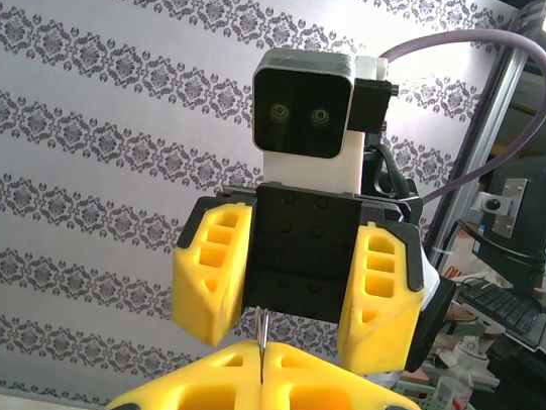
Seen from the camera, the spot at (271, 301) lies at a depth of 0.211 meters.
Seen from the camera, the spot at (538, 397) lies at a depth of 3.291 meters.
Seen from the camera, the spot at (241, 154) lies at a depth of 0.728 meters.
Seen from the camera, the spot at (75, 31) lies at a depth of 0.646 meters.
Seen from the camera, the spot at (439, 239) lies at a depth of 0.798 meters.
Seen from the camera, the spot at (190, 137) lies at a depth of 0.708 meters.
